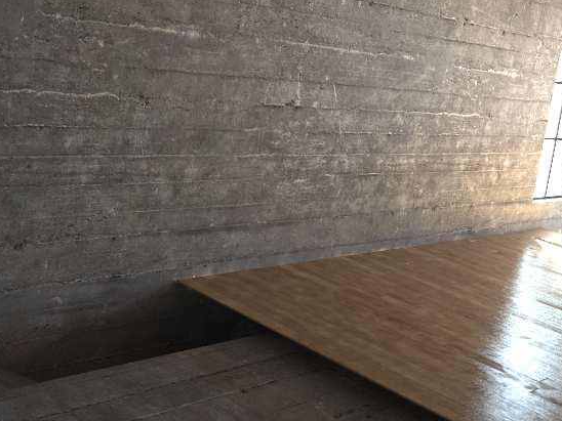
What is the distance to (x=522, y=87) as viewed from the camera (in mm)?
6378

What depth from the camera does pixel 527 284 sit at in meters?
5.43

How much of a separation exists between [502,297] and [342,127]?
1.27 metres

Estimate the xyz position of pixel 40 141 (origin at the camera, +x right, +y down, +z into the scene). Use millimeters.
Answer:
(-960, -276, 3647)

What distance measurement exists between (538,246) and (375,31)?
2336 millimetres

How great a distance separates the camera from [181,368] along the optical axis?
366 centimetres

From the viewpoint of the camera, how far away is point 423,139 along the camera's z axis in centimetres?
563

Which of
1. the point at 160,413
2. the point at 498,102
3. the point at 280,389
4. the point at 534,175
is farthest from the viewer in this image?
the point at 534,175

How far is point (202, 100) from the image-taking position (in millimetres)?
4208

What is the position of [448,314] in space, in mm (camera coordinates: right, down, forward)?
(830, 507, 4605)

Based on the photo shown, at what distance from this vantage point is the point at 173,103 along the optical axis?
409cm

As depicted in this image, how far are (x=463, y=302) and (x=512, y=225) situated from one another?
6.92 ft

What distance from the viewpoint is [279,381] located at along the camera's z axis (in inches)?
145

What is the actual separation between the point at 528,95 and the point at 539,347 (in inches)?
104

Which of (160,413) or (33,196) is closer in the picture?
(160,413)

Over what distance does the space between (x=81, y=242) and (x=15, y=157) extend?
0.53 meters

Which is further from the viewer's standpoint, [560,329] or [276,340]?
[560,329]

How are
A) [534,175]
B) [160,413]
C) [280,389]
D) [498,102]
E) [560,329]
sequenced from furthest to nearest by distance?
[534,175] > [498,102] > [560,329] > [280,389] > [160,413]

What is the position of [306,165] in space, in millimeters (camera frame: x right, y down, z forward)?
(135, -242, 4879)

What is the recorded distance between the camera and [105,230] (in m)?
4.02

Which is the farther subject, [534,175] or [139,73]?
[534,175]

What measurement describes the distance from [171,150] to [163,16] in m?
0.62

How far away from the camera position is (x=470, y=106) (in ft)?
19.5
